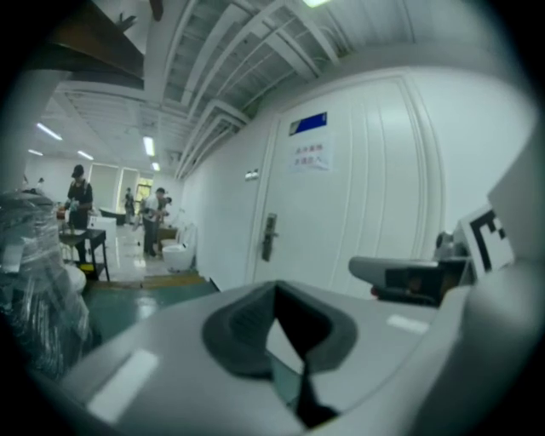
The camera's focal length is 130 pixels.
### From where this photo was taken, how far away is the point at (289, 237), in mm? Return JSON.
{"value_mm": 702}

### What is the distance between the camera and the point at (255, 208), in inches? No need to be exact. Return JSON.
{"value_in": 37}

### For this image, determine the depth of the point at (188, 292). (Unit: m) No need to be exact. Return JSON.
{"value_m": 1.28}

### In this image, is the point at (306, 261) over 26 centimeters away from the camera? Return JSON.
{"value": true}

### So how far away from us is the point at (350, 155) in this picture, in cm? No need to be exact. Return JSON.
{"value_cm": 48}

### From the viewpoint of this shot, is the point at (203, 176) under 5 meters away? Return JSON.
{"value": true}

